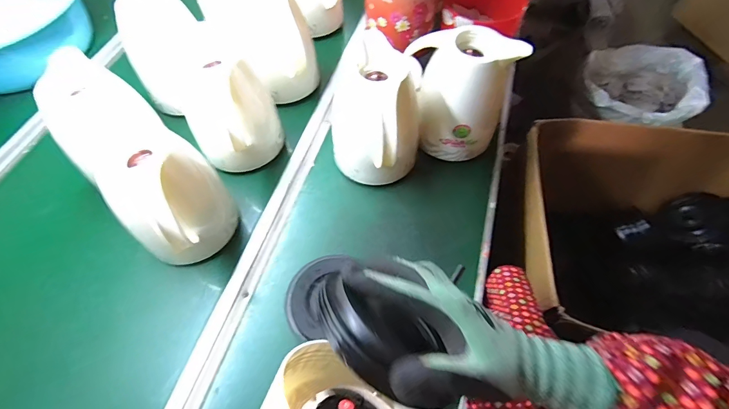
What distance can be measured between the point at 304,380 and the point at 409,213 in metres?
0.39

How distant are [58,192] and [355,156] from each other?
0.59 meters

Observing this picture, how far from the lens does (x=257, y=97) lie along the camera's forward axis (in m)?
0.64

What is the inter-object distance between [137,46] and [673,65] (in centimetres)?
240.6

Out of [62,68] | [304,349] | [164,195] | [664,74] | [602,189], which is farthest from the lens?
[664,74]

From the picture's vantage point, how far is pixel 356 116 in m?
0.61

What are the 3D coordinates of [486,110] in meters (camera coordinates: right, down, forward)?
(0.208, -0.160, 0.640)

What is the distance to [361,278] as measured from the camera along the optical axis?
307mm

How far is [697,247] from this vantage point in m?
0.99

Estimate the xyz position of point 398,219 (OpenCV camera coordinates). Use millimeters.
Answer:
(61, 27, 659)

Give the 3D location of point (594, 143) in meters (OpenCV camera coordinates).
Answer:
(0.636, -0.170, 1.038)

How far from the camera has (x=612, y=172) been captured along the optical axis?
1.08 meters

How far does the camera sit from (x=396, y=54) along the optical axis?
567 millimetres

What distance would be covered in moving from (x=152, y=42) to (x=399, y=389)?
0.75 meters

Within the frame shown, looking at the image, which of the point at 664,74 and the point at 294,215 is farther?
the point at 664,74

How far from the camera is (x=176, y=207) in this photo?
0.48 m

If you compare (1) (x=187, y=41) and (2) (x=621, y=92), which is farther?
(2) (x=621, y=92)

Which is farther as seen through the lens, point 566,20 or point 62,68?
point 566,20

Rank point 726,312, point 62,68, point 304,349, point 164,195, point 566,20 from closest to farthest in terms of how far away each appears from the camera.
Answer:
point 304,349, point 164,195, point 62,68, point 726,312, point 566,20

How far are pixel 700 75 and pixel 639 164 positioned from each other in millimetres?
1358

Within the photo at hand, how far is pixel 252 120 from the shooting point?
2.075ft

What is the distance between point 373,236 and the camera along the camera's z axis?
0.63 m

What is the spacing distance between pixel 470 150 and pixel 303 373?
50.1cm
